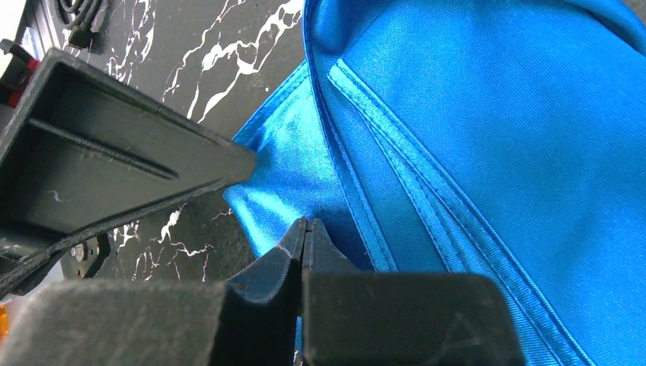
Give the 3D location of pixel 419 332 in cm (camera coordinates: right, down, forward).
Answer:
(0.9, 1.3, 3.0)

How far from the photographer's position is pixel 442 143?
0.392ft

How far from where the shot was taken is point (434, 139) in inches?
4.76

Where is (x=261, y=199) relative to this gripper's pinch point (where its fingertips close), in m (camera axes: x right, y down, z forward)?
(-0.024, -0.011, 0.020)

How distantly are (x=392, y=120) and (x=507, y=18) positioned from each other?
0.05 metres

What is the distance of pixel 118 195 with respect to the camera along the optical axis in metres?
0.12

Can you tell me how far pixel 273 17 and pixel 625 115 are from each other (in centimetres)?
15.5

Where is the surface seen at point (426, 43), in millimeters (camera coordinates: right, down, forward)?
(39, -54, 124)

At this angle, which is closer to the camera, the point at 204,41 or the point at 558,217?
the point at 558,217

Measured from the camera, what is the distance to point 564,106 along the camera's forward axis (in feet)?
0.32

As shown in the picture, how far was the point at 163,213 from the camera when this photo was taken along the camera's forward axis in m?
0.24

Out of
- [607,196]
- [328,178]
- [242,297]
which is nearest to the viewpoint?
[242,297]

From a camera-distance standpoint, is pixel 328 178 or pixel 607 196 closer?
pixel 607 196

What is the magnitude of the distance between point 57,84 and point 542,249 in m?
0.17

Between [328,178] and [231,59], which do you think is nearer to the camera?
[328,178]

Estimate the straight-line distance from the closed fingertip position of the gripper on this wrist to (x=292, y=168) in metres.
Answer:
0.03

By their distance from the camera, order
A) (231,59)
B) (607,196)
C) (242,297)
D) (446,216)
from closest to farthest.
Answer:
(242,297), (607,196), (446,216), (231,59)

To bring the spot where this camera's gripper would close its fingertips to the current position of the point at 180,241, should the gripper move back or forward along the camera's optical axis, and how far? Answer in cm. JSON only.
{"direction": "forward", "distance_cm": 7.4}

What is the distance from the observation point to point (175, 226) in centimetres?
22.8

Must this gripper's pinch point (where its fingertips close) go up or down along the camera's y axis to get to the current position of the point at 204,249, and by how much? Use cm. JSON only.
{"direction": "down", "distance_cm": 2.2}

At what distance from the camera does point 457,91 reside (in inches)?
4.62

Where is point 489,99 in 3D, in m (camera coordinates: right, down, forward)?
(0.056, -0.029, 0.111)

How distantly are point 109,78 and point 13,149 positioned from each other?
36 millimetres

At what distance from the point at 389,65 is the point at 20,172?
13.8 centimetres

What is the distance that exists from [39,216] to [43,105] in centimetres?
3.8

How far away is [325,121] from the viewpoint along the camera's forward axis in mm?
141

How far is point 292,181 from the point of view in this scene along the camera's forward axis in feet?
0.52
